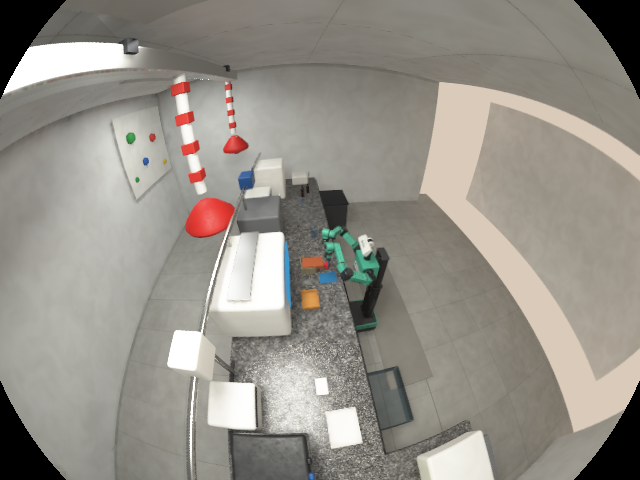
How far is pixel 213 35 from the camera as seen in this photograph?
95.3 cm

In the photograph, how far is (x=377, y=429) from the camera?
1.031m

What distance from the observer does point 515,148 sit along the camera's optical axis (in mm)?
3281

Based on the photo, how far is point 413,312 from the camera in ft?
9.095

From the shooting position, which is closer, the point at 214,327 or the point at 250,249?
the point at 250,249

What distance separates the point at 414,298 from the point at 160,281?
4484 mm

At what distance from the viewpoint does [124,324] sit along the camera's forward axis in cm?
205.1

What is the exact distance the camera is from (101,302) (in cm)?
167.4

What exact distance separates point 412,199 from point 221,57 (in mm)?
5350

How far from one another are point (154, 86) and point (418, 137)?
18.074ft

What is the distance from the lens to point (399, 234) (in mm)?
4192

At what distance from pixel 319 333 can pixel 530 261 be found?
17.646ft

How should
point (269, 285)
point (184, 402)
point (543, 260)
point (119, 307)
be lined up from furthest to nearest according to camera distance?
1. point (543, 260)
2. point (119, 307)
3. point (184, 402)
4. point (269, 285)

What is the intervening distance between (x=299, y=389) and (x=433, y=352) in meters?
1.958

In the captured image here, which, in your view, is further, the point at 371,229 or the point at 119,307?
the point at 371,229

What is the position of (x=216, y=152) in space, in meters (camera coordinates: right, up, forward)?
(-2.231, 1.886, 3.895)

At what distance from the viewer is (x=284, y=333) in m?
1.611

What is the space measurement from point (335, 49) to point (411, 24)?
149.2cm

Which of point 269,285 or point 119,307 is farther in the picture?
point 119,307

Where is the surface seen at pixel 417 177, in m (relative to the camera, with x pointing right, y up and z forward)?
(2.531, 1.623, 4.905)

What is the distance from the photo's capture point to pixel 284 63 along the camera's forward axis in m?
2.882

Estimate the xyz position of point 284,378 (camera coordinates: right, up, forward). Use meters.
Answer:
(-0.274, -1.071, 1.370)

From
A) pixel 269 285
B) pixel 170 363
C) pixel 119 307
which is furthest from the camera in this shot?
pixel 119 307
